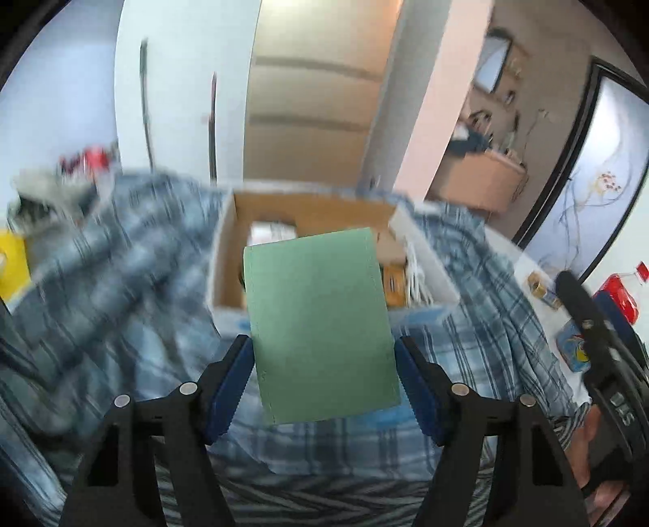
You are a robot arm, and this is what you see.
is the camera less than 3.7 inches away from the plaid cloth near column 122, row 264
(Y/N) N
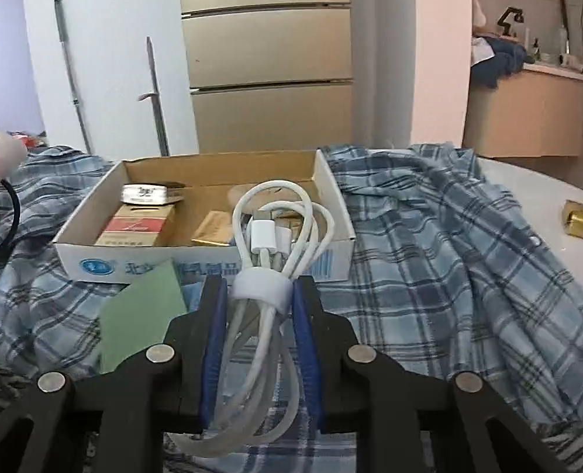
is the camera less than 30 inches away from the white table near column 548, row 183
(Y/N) Y
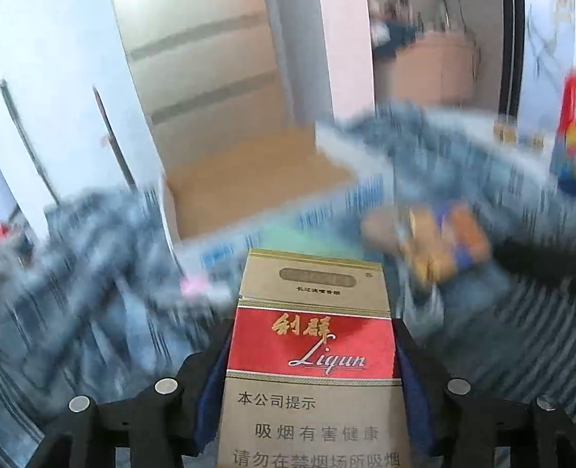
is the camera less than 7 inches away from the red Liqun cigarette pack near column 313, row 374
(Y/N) Y
